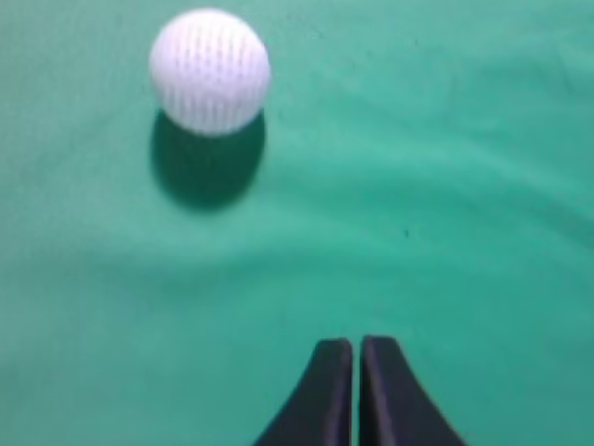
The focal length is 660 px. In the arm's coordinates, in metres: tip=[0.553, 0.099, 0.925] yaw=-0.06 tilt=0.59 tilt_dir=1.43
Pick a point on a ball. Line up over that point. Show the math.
Ball: pixel (209, 68)
Going straight down, the gripper lands at: (338, 377)
Offset right in the picture ≈ -0.043 m
Offset up in the picture ≈ 0.095 m
Picture right, in the arm's axes = (cos(yaw), sin(yaw)) = (cos(-0.06), sin(-0.06)) = (0.998, -0.060)
Picture up, in the arm's axes = (-sin(yaw), cos(yaw)) = (0.060, 0.998)
Move = offset right × picture right + offset up × picture up = -0.043 × (0.998, -0.060) + 0.095 × (0.060, 0.998) = (-0.037, 0.097) m
New position = tip + move = (0.553, 0.099) + (-0.037, 0.097) = (0.516, 0.196) m
Distance to move = √((-0.037)² + 0.097²) = 0.104 m
Lined up before moving (within 0.02 m)? 0.104 ≥ 0.02, so no
